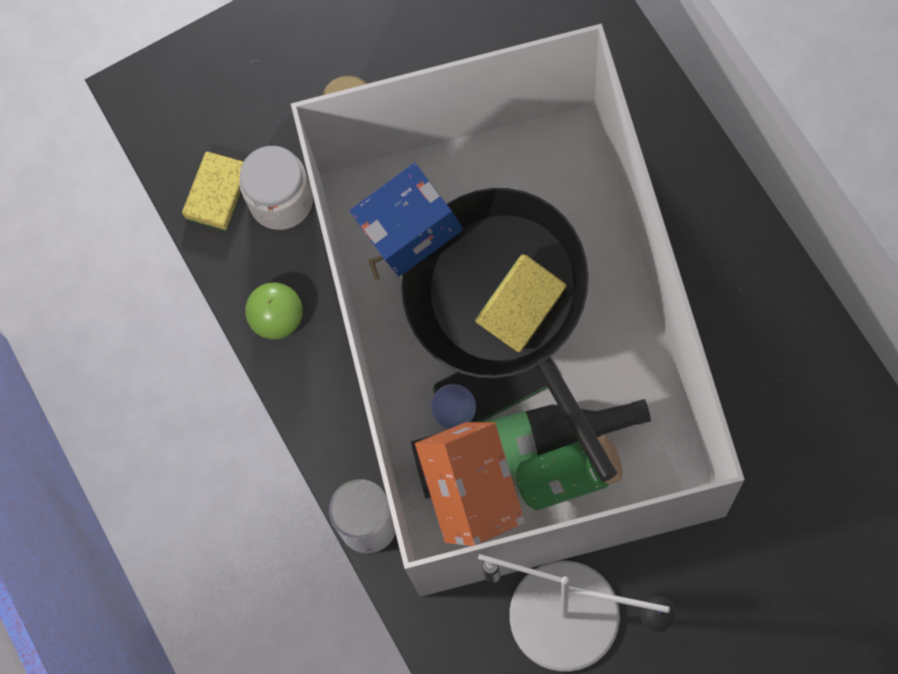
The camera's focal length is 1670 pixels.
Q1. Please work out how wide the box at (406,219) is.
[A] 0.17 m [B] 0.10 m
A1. B

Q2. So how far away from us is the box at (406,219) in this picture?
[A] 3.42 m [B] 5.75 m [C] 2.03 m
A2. C

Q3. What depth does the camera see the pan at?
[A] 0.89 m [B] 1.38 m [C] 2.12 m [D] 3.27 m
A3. C

